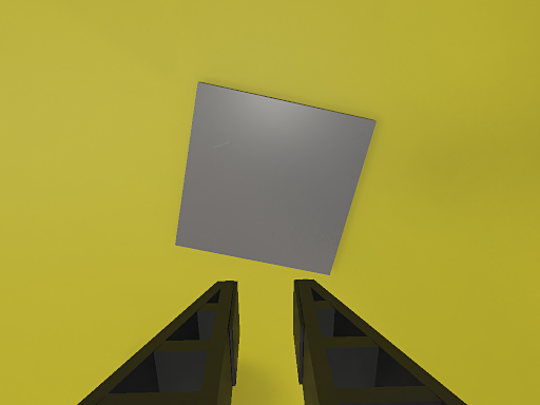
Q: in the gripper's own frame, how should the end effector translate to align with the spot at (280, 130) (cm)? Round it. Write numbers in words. right: one centimetre, up: three centimetres
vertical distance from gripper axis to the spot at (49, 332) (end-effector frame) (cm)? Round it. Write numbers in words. down: nine centimetres
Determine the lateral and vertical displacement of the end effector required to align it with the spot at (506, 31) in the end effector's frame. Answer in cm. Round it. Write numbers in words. right: eleven centimetres, up: seven centimetres
